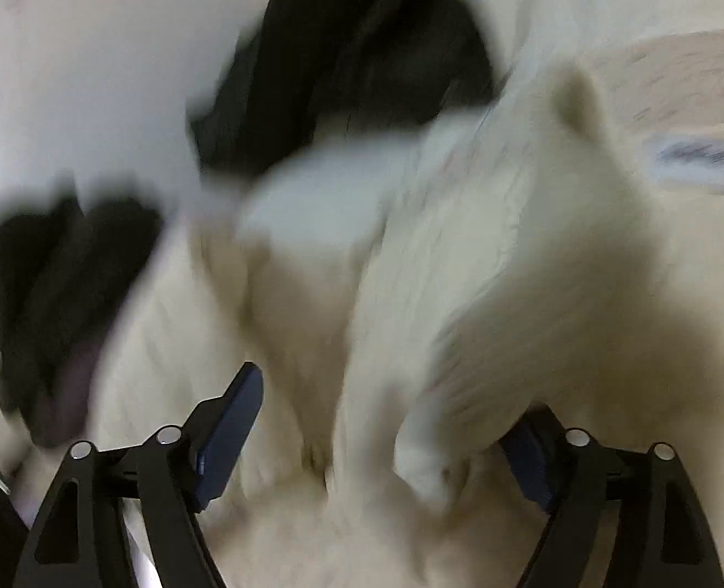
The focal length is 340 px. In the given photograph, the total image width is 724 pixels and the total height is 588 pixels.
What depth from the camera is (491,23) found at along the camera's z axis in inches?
12.25

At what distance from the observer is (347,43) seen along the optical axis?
36.6 cm

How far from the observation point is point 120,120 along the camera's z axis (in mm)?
492

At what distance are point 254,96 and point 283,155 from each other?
0.12 meters

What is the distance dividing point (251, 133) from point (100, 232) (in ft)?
0.93

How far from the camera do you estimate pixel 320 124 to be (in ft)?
1.55

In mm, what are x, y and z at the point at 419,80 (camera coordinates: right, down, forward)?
(73, -270, 366)

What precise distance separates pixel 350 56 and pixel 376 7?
0.265ft

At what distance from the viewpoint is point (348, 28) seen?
1.142ft

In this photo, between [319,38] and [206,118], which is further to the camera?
[206,118]

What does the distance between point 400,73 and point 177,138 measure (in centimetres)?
48.0

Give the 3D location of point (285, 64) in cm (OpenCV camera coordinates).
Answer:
(-10.6, -31.0, 37.6)

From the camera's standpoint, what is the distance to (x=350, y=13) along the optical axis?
0.33 m

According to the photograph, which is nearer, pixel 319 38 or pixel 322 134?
pixel 319 38

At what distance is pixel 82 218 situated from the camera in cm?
29.0

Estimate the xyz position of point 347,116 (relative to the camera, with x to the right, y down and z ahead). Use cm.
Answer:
(-2.2, -26.2, 45.1)

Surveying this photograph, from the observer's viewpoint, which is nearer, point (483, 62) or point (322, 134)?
point (483, 62)

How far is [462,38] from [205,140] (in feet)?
1.50

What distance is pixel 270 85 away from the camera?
0.40 m

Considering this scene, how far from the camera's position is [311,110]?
0.45m

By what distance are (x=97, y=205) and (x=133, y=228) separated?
69 mm
